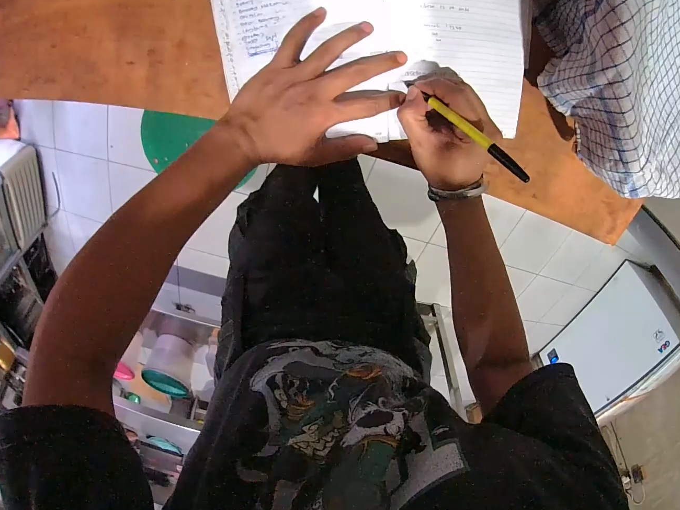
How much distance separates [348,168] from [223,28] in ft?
1.99

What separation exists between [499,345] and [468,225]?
15.8cm

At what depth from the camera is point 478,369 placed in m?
0.37

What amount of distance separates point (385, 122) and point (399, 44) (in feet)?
0.28

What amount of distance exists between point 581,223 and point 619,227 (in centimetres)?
10.9

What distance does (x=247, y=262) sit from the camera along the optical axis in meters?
0.56

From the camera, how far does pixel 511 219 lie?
4.424 ft

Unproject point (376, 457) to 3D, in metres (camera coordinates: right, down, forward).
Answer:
(0.023, 0.138, 0.187)

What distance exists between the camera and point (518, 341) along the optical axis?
35.0cm

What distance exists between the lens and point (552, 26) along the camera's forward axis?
0.707 feet

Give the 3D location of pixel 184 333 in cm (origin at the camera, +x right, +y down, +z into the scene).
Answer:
(-74.2, 37.8, 138.1)

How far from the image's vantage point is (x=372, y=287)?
0.54 m

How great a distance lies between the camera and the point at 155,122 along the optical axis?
664mm

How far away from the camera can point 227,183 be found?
275 millimetres

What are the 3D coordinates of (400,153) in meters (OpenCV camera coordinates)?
(0.064, -0.108, 0.326)

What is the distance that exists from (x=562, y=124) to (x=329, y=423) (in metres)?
0.41

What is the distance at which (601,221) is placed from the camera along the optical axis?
0.39 m

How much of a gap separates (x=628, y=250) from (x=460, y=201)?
6.223 feet
